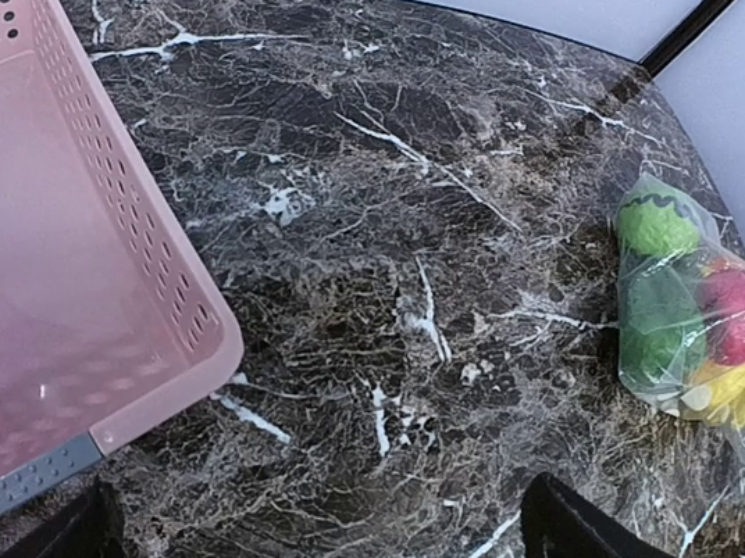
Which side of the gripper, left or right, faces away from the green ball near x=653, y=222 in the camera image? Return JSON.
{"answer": "left"}
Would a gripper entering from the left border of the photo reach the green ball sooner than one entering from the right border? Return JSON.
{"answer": "no"}
